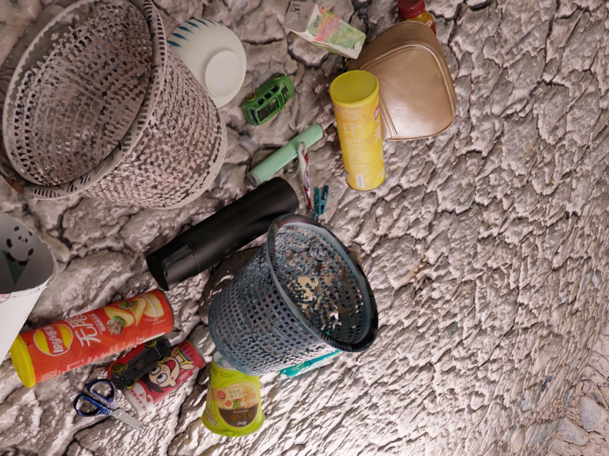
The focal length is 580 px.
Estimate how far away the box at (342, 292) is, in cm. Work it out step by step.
Opposite edges: (333, 248), (339, 328)
Physical size across the line of sight ≈ 15.2 cm
Size in the image = sqrt((339 - 333)^2 + (328 - 248)^2) = 80 px
Depth = focal length * physical size / size in the image = 580 * 15.2 / 80 = 110.2 cm
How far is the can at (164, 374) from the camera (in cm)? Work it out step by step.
Opposite edges: (131, 405), (196, 348)
Physical size across the line of sight ≈ 13.7 cm
Size in the image = sqrt((196 - 131)^2 + (405 - 348)^2) = 86 px
Depth = focal length * physical size / size in the image = 580 * 13.7 / 86 = 92.4 cm
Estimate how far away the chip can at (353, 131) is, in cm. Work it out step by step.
Opposite edges: (352, 70), (361, 191)
Physical size across the line of sight ≈ 19.4 cm
Size in the image = sqrt((361 - 352)^2 + (191 - 70)^2) = 121 px
Depth = focal length * physical size / size in the image = 580 * 19.4 / 121 = 93.0 cm
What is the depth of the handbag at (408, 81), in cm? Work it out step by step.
Opposite edges: (382, 31), (435, 135)
Physical size across the line of sight ≈ 18.7 cm
Size in the image = sqrt((435 - 382)^2 + (135 - 31)^2) = 117 px
Depth = focal length * physical size / size in the image = 580 * 18.7 / 117 = 92.7 cm
